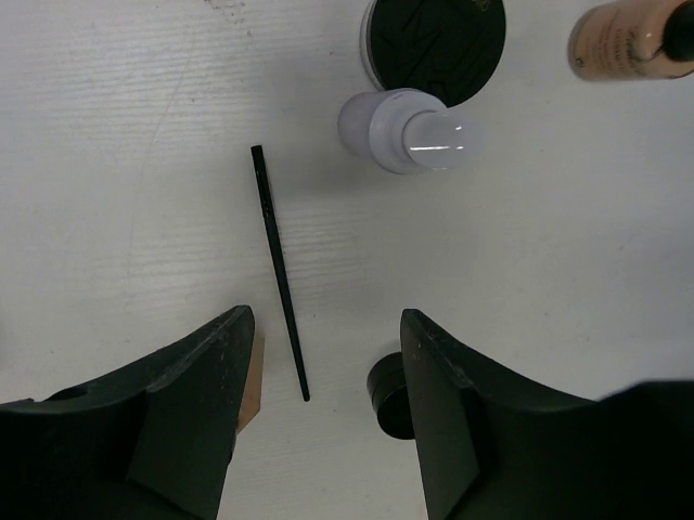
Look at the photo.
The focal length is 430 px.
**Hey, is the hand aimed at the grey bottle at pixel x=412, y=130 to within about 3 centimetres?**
nope

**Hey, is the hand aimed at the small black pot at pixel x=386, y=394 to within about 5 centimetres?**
nope

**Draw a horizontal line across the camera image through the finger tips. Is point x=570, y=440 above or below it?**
In the camera image, point x=570, y=440 is below the finger tips.

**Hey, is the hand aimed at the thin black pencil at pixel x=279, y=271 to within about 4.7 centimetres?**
nope

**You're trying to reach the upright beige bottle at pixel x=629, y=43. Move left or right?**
Right, judging by the image.

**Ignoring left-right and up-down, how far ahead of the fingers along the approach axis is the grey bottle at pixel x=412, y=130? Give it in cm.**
Estimated 2.8 centimetres.

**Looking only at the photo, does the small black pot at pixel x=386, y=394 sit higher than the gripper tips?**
Nope.

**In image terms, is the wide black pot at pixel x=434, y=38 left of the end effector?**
nope

